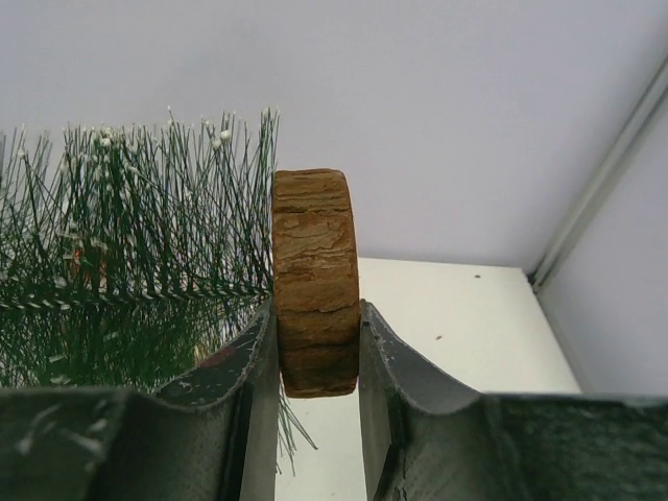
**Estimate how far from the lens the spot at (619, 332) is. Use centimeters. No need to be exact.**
Measured from the camera, the spot at (619, 332) is 60 cm away.

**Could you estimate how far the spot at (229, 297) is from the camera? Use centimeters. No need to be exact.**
The z-distance from the camera to the spot at (229, 297) is 16 cm.

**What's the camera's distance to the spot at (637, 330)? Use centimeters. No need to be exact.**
The depth of the spot at (637, 330) is 56 cm.

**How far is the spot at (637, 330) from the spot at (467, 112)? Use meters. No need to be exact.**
In the real scene, the spot at (637, 330) and the spot at (467, 112) are separated by 0.39 m, point to point.

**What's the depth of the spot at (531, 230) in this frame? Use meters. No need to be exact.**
The spot at (531, 230) has a depth from the camera of 0.73 m.

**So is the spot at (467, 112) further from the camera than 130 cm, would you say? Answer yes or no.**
no

